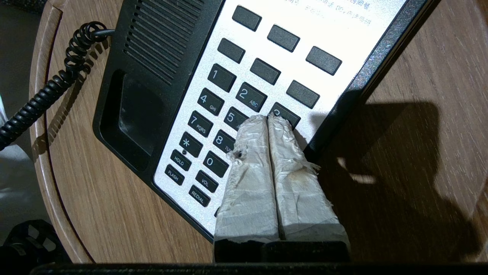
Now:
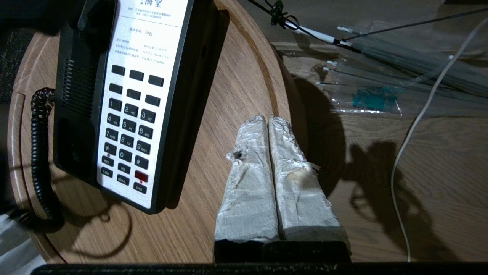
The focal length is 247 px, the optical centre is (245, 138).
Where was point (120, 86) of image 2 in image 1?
[242, 49]
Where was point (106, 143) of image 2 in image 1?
[185, 134]
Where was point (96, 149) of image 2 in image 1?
[164, 136]
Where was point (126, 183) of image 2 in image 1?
[204, 203]
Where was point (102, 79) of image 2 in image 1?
[208, 26]
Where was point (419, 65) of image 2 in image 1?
out of view
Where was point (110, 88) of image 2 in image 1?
[220, 47]
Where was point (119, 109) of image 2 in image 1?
[227, 88]
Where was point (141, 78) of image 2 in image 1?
[291, 47]
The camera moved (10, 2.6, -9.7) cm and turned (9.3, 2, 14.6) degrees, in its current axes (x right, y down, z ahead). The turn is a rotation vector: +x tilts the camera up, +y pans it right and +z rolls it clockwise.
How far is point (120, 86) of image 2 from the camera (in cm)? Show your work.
Same point in image 1: (242, 49)
Lens distortion: small
Without the rotation = (242, 49) rotated by (-9.3, -2, -14.6) degrees = (217, 96)
Disparity in x = 217 - 120 = 97 px
Pixels from centre = 217 - 245 = -28 px
Depth = (focal length * move right - pixels from centre * move ahead) / disparity = (247 * 10 - (-28) * (-9.7)) / 97 = (2470 - 271.6) / 97 = 2198.4 / 97 = 22.7 cm
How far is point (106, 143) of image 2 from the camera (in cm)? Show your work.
Same point in image 1: (185, 134)
Lens distortion: small
Without the rotation = (185, 134) rotated by (-9.3, -2, -14.6) degrees = (181, 191)
Disparity in x = 181 - 106 = 75 px
Pixels from centre = 181 - 245 = -64 px
Depth = (focal length * move right - pixels from centre * move ahead) / disparity = (247 * 10 - (-64) * (-9.7)) / 75 = (2470 - 620.8) / 75 = 1849.2 / 75 = 24.7 cm
